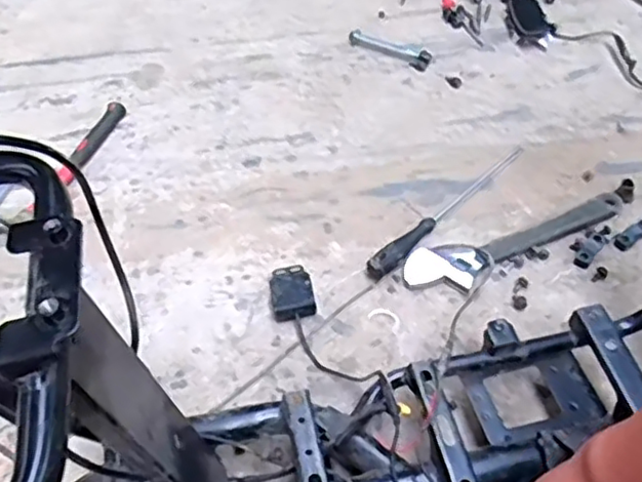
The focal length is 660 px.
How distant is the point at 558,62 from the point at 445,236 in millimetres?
406

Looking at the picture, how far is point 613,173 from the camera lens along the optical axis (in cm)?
86.5

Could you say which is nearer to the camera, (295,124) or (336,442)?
(336,442)

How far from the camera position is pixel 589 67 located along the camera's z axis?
3.322 feet

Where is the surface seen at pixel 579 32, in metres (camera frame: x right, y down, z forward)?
(0.422, -0.340, 1.078)

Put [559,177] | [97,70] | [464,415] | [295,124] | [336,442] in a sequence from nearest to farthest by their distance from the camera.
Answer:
[336,442]
[464,415]
[559,177]
[295,124]
[97,70]

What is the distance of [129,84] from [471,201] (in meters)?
0.598

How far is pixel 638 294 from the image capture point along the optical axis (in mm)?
746

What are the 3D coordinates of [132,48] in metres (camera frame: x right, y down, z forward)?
(-0.335, -0.342, 1.177)

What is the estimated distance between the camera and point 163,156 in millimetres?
975

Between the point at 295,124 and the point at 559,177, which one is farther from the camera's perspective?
the point at 295,124

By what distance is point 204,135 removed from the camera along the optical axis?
0.998m

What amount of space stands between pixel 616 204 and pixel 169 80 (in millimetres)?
710

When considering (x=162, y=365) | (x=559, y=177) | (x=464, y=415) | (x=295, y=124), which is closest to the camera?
(x=464, y=415)

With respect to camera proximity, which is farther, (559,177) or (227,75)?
(227,75)

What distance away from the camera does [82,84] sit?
110.2 centimetres

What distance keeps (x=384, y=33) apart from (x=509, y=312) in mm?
600

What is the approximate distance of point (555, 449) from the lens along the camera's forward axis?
58.1 cm

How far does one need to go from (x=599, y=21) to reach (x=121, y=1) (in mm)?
879

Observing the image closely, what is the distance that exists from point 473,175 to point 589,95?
0.779 ft

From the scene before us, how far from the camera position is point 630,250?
0.787 metres

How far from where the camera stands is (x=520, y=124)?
3.099ft

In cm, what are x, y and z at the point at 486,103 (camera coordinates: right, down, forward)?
(24.4, -20.3, 97.5)
